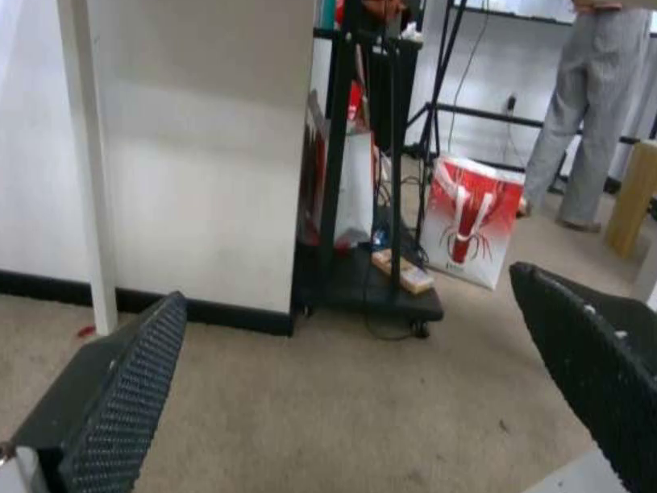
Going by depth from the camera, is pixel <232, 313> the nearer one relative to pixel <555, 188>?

yes

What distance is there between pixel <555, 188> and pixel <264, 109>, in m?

2.534

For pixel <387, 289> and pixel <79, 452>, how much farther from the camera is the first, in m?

1.021

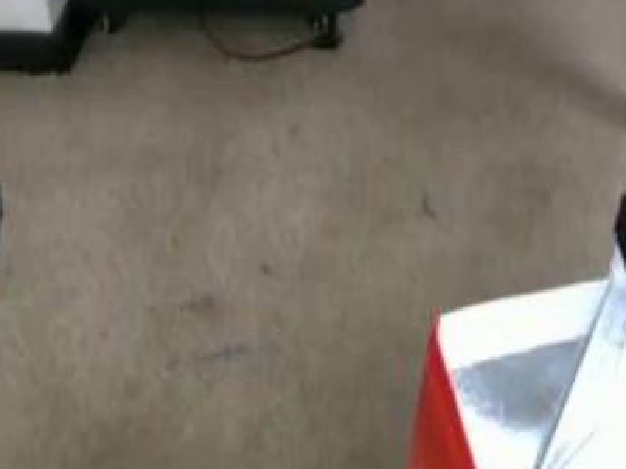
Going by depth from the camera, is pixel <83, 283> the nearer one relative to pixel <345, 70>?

yes

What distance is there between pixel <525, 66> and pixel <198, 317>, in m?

0.532

